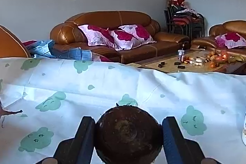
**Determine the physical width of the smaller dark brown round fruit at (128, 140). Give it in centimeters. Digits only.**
3.9

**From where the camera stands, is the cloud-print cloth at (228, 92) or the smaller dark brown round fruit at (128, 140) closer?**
smaller dark brown round fruit

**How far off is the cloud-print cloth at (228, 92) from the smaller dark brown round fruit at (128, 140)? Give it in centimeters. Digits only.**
31.8

